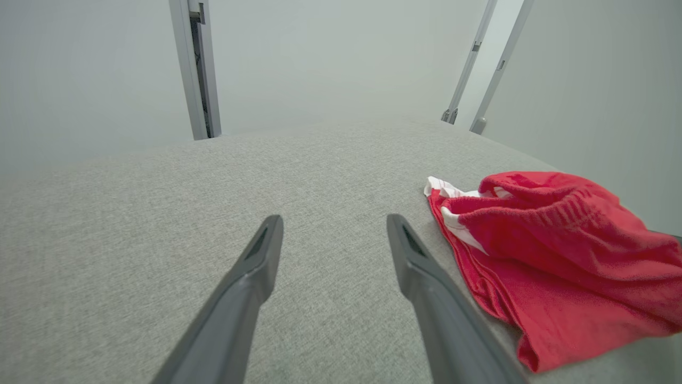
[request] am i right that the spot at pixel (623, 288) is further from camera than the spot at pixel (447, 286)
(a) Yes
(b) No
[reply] (a) Yes
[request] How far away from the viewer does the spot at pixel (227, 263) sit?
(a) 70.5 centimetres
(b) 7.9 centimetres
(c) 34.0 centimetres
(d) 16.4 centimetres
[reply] (d) 16.4 centimetres
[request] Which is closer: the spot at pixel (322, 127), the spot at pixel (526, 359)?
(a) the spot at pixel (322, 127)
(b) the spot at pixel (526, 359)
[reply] (b) the spot at pixel (526, 359)
